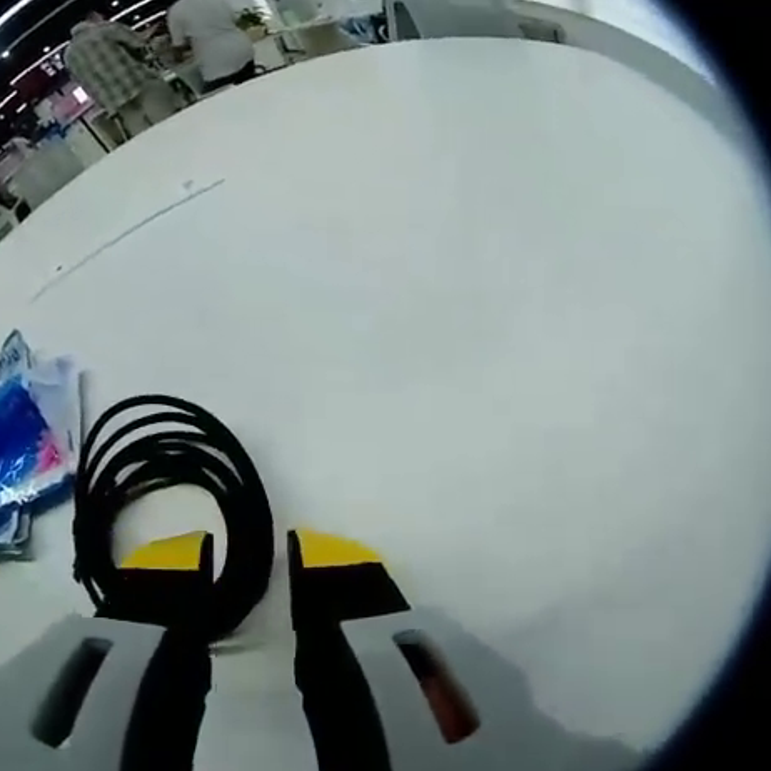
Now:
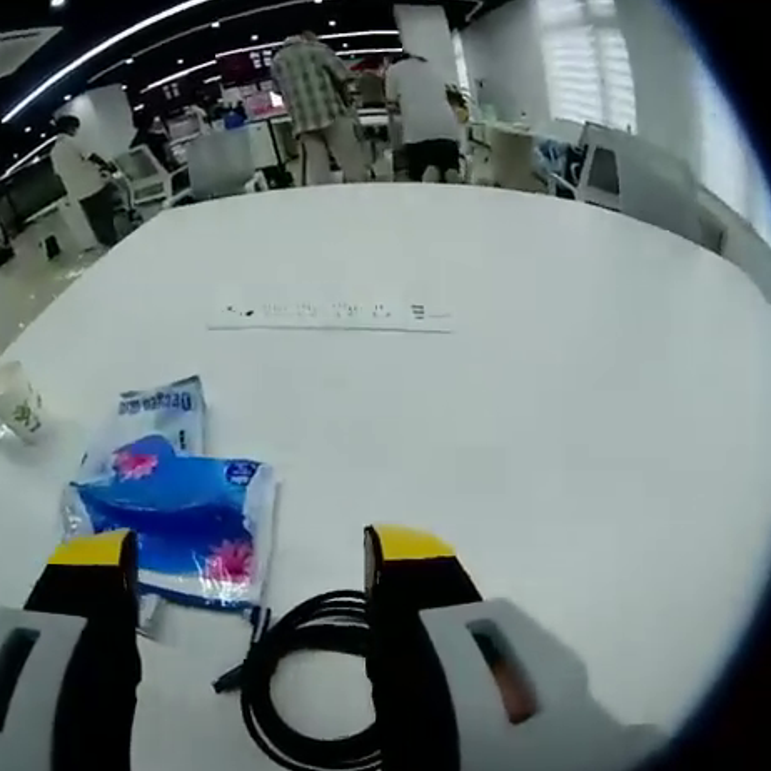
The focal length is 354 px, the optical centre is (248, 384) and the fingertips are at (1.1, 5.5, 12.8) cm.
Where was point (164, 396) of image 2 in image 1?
[2, 361]
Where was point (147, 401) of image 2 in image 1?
out of view
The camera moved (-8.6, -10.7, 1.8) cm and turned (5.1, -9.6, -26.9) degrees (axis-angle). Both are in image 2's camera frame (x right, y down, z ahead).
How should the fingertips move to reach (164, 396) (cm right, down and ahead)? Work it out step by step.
Match in image 1: (2, 361)
Lens distortion: too large to triangulate
Depth by eye ~ 32.1 cm
Right of the camera ~ -7.8 cm
Down from the camera ~ 1.1 cm
Offset = (right, down, depth) - fingertips = (-7.8, 1.1, 32.1) - (1.1, 5.5, 12.8) = (-8.9, -4.4, 19.3) cm
Between the fingers? no
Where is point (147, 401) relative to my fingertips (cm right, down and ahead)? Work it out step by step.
Match in image 1: out of view, so can't triangulate
Depth by eye ~ 33.0 cm
Right of the camera ~ -9.7 cm
Down from the camera ~ 1.7 cm
Offset = (right, down, depth) - fingertips = (-9.7, 1.7, 33.0) - (1.1, 5.5, 12.8) = (-10.8, -3.8, 20.2) cm
Between the fingers? no
